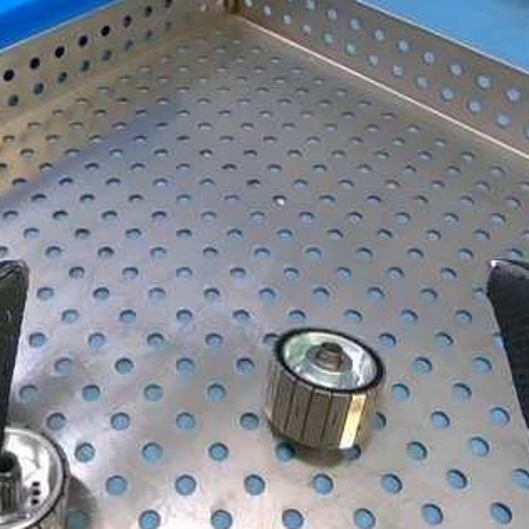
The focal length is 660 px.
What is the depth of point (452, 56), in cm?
32.2
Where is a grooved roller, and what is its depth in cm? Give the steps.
Pixel: (326, 377)
Endpoints: (269, 377), (377, 402)
Span in the image = sqrt((377 - 269)^2 + (402 - 377)^2) = 111 px
True span: about 3.3 cm
Distance from the camera = focal length * true span / span in the image = 660 * 3.3 / 111 = 19.6 cm
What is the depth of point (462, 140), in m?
0.321
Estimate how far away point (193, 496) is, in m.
0.201
